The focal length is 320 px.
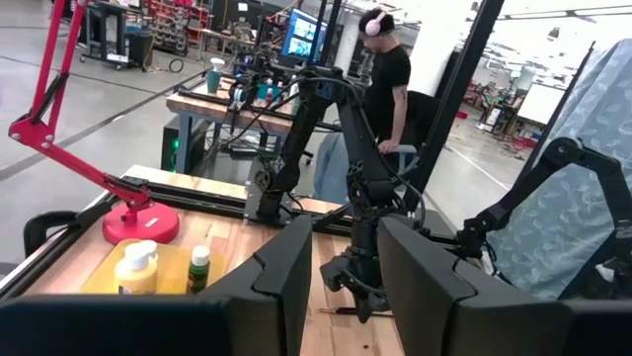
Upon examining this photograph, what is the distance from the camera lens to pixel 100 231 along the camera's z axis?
65.0 centimetres

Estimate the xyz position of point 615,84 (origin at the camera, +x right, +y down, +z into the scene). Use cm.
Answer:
(173.6, -55.9, 184.7)

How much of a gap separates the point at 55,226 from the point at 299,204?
53.3cm

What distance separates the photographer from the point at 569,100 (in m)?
2.140

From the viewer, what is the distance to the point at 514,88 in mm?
4807

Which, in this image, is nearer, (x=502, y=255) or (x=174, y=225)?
(x=174, y=225)

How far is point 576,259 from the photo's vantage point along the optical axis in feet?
6.405

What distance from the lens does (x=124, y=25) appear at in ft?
16.377

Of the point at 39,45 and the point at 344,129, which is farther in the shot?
the point at 39,45

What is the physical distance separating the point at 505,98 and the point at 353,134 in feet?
17.331

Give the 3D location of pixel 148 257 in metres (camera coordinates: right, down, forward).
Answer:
(-0.224, 0.102, 0.421)

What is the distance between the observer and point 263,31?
9.677 ft

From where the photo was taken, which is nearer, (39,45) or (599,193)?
(599,193)

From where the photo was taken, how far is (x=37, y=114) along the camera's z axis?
0.489m

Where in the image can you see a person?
(380, 89)

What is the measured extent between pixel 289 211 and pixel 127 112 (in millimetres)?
3547

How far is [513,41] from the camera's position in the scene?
15.037ft

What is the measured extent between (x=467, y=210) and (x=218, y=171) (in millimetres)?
2570
